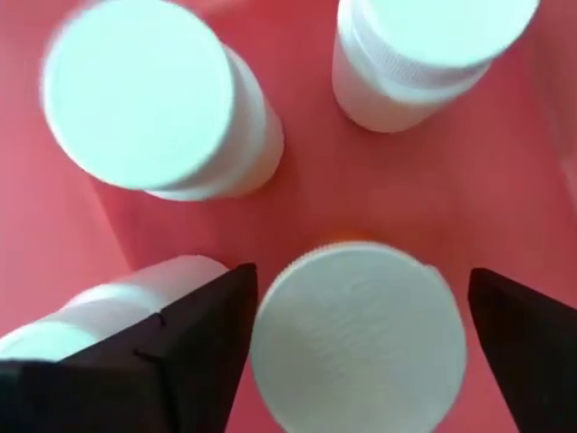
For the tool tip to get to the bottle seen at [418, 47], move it 1 centimeter to the right, 6 centimeters up and 2 centimeters back.
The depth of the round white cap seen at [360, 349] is 8 centimeters.
